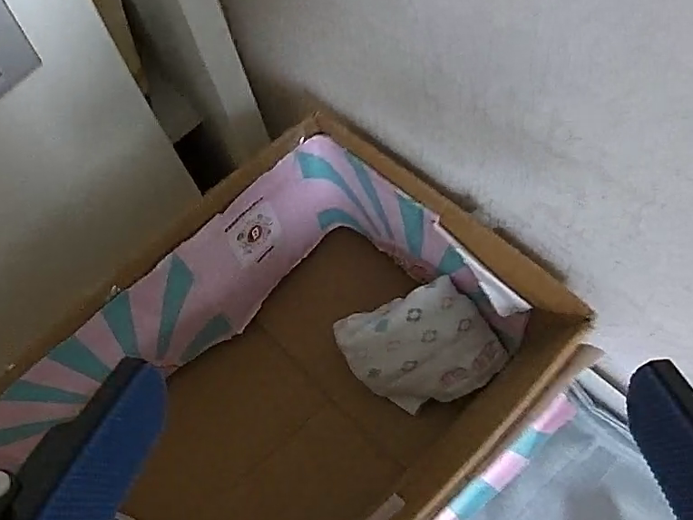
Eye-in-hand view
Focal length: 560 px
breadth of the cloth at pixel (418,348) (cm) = 7.2
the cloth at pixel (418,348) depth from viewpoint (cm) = 27.7
